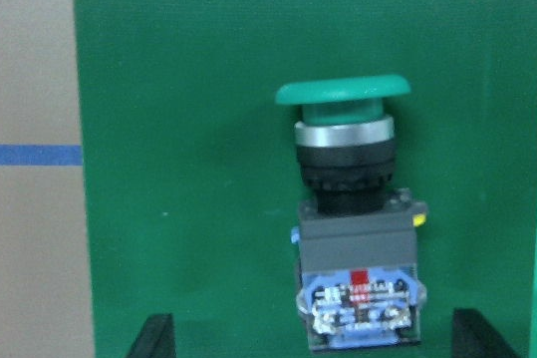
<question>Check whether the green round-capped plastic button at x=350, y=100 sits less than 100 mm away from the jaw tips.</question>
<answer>yes</answer>
